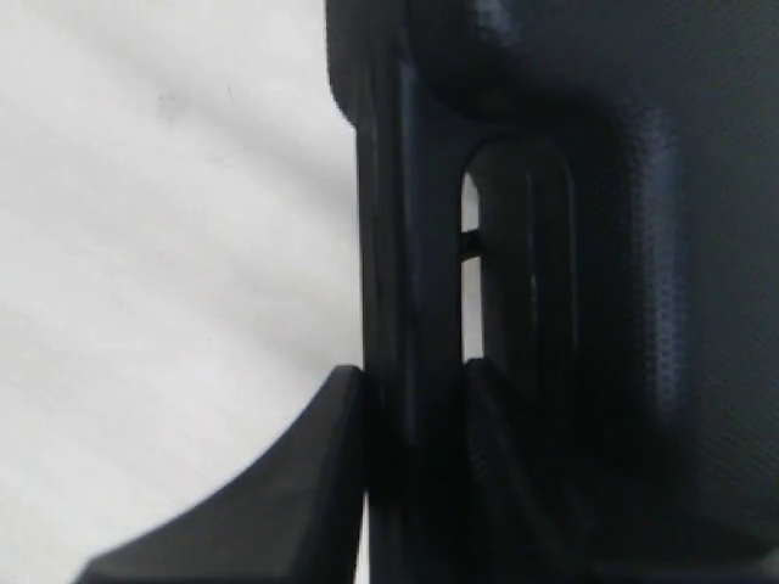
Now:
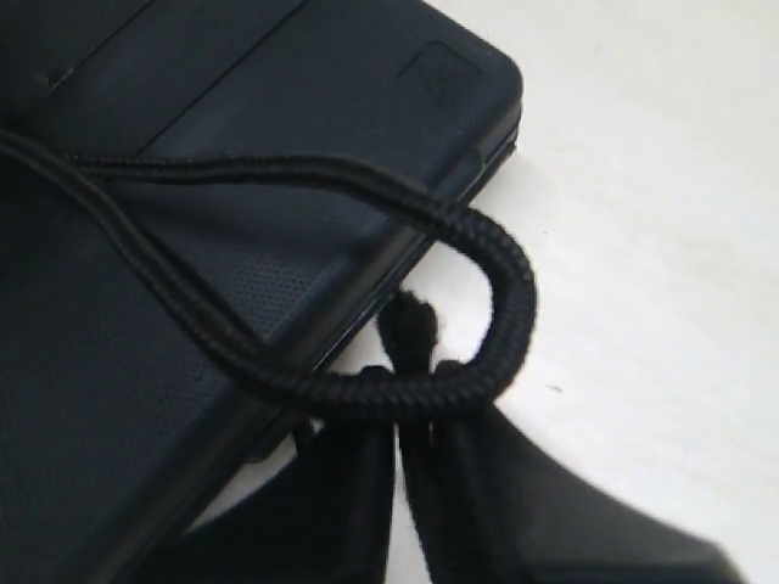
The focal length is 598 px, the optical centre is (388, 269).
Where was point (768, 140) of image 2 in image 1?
out of view
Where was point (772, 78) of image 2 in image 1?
out of view
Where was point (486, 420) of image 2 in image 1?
on the gripper
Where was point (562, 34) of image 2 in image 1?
out of view
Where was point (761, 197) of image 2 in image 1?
out of view
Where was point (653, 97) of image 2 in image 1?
out of view
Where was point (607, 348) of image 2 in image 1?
out of view
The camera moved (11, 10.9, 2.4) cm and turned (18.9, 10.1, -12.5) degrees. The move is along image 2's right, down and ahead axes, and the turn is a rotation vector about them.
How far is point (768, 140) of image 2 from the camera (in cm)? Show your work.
Same point in image 1: out of view, so can't triangulate
Estimated depth ≈ 23.6 cm
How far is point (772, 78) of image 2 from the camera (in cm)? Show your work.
Same point in image 1: out of view, so can't triangulate
Estimated depth ≈ 24.4 cm
